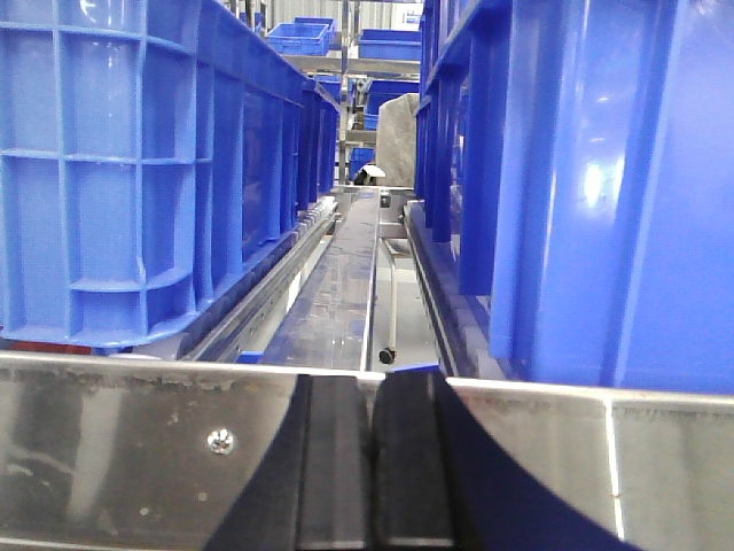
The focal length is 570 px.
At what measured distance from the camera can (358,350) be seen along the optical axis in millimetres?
246

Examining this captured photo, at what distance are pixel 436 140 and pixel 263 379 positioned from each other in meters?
0.446

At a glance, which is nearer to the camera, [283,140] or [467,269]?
[467,269]

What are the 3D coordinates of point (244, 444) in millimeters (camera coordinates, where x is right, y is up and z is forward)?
(-35, -55, 167)

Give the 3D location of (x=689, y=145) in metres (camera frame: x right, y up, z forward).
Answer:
(0.108, 0.038, 0.188)

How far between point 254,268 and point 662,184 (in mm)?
283

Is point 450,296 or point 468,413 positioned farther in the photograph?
point 450,296

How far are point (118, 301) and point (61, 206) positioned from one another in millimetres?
47

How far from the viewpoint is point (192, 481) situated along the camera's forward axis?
0.527 feet

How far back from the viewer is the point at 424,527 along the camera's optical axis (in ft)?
0.244

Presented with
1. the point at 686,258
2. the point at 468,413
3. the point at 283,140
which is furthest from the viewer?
the point at 283,140

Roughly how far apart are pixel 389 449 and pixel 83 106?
0.674ft

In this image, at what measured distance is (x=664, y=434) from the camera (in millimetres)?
176

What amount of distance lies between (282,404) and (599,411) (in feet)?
0.328

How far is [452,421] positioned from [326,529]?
30 millimetres

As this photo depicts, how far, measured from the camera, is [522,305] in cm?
22.6

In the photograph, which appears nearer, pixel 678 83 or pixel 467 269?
pixel 678 83

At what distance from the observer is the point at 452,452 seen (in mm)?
84

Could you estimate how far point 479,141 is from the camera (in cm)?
31.5

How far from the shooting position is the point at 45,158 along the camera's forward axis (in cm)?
23.2

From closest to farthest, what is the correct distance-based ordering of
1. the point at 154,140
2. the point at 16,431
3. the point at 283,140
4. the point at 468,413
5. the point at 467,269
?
the point at 468,413, the point at 16,431, the point at 154,140, the point at 467,269, the point at 283,140

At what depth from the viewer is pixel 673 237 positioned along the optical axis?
0.643 ft

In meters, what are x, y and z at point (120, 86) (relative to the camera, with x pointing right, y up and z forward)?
(-0.099, 0.070, 0.229)
